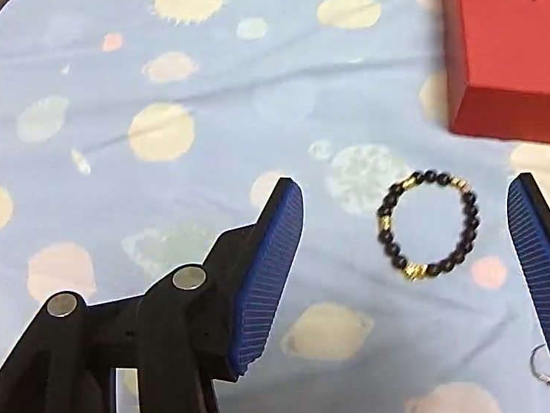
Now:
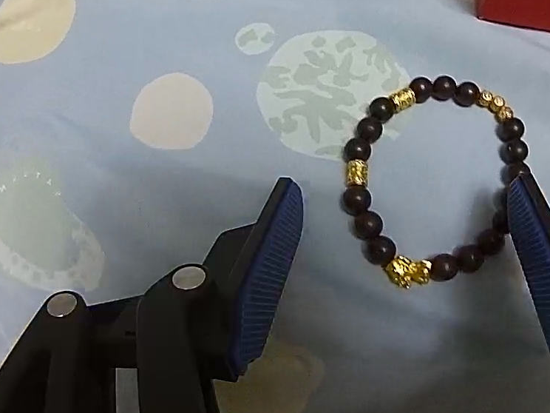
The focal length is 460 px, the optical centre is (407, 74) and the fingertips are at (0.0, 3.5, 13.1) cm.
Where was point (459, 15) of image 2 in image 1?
[438, 132]
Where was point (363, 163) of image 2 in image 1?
[388, 218]
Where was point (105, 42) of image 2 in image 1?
[223, 151]
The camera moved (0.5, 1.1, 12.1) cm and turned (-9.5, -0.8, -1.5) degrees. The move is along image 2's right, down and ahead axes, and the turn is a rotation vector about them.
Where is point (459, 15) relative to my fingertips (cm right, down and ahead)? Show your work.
Same point in image 1: (438, 132)
Lens distortion: small
Without the rotation = (438, 132) rotated by (9.5, 0.8, 1.5) degrees = (444, 56)
Parallax in y = 56 - 15 = 41 px
Pixels from centre = 56 - 74 = -18 px
Depth = (focal length · move down - pixels from centre · move ahead) / parallax = (460 · 1.1 - (-18) · 12.1) / 41 = (506 - (-217.8)) / 41 = 723.8 / 41 = 17.7 cm
Right of the camera = (x - centre x) · depth / focal length = (459 - 407) · 17.7 / 460 = 2.0 cm
Down from the camera = (y - centre y) · depth / focal length = (15 - 74) · 17.7 / 460 = -2.3 cm
Offset = (right, down, depth) - fingertips = (2.0, -2.3, 17.7) - (0.0, 3.5, 13.1) = (2.0, -5.8, 4.6) cm
Between the fingers? no
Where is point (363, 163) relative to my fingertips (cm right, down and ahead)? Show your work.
Same point in image 1: (388, 218)
Lens distortion: too large to triangulate
Depth by eye ≈ 13.1 cm
Right of the camera = (x - centre x) · depth / focal length = (363 - 407) · 13.1 / 460 = -1.3 cm
Down from the camera = (y - centre y) · depth / focal length = (163 - 74) · 13.1 / 460 = 2.5 cm
Offset = (right, down, depth) - fingertips = (-1.3, 2.5, 13.1) - (0.0, 3.5, 13.1) = (-1.3, -1.0, 0.0) cm
Between the fingers? yes
